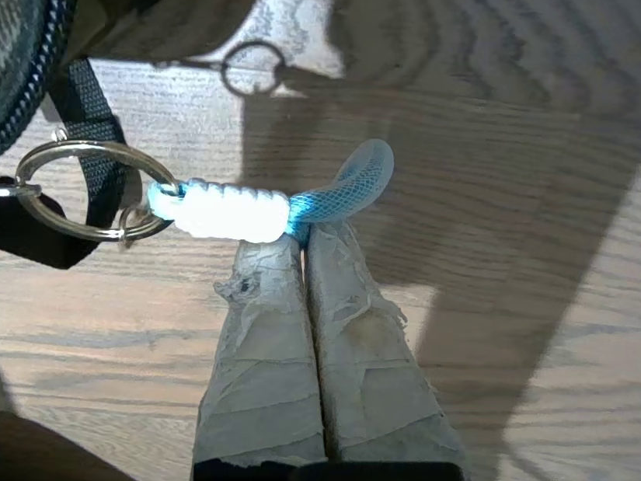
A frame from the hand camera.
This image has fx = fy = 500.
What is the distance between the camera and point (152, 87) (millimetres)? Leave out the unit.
240

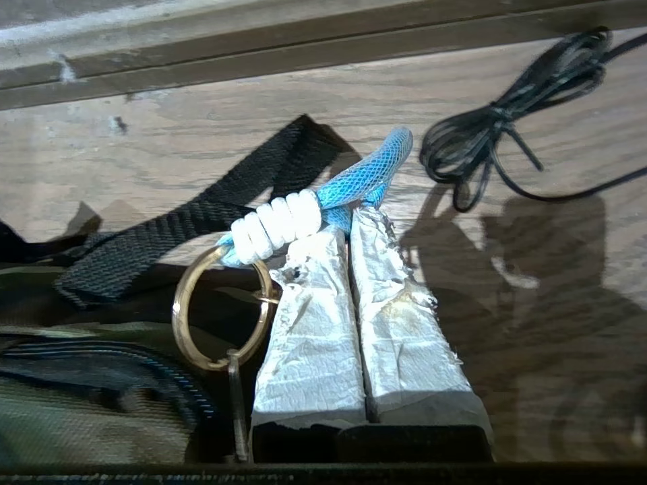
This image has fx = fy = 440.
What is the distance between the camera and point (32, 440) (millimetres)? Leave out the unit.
115

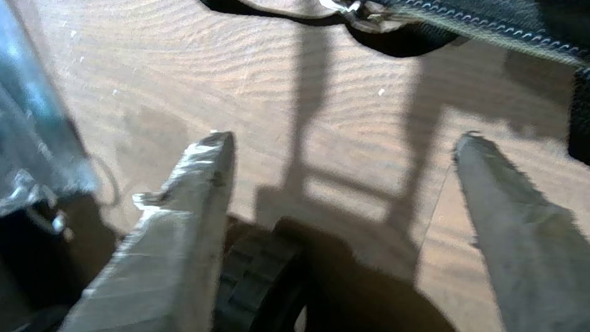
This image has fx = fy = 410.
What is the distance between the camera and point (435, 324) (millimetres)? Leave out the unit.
374

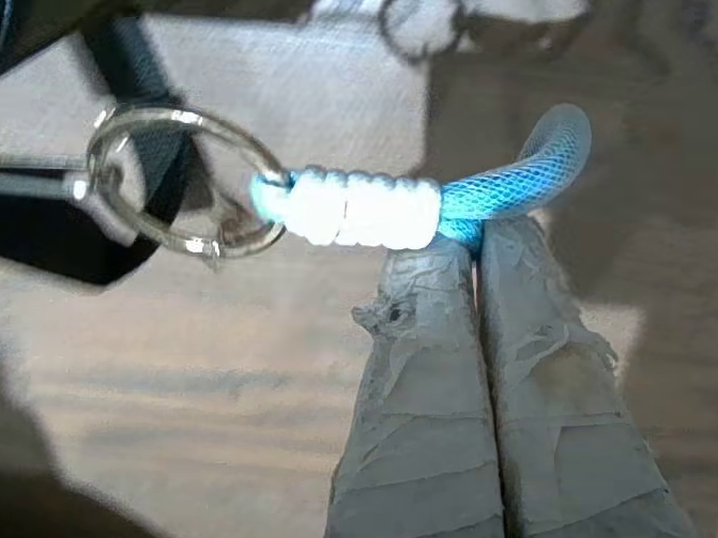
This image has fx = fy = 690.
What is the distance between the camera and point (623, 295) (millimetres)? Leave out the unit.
300

